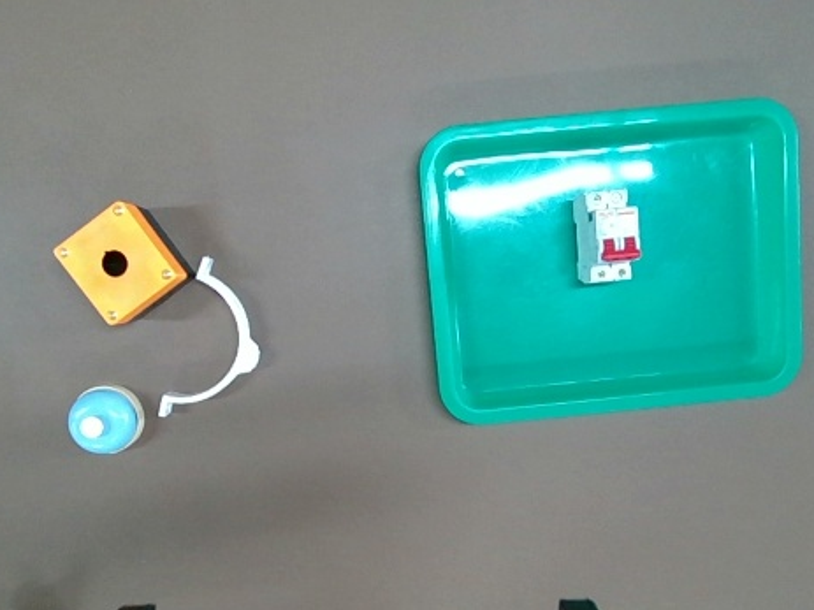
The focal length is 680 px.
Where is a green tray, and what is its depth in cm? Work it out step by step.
Location: (533, 345)
Edges: (429, 278), (798, 244)
Size in the image = √((798 - 429)² + (278 - 244)²) = 371 px
True size ≈ 33.0 cm
Distance = focal length · true size / size in the image = 680 · 33.0 / 371 = 60.5 cm
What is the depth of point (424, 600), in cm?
66.8
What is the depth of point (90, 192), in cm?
61.1
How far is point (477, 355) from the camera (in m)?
0.637
